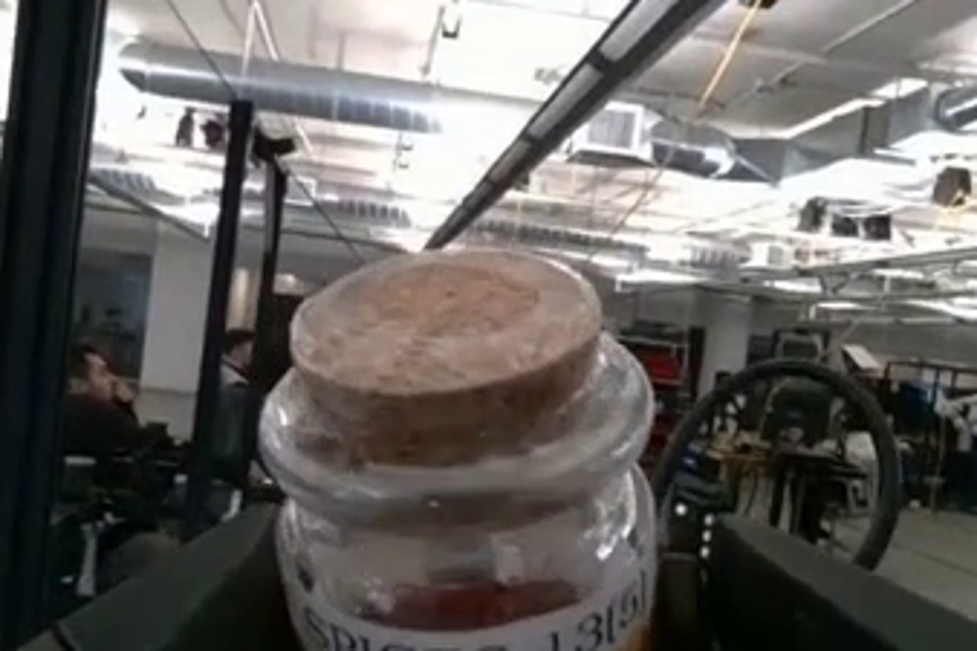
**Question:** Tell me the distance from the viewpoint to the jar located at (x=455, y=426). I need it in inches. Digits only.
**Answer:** 3.2

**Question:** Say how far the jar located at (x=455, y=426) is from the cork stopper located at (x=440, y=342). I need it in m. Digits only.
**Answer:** 0.009

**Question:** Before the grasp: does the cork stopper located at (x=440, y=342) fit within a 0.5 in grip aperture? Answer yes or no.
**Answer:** No

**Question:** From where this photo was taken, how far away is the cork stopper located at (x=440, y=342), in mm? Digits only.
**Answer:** 86

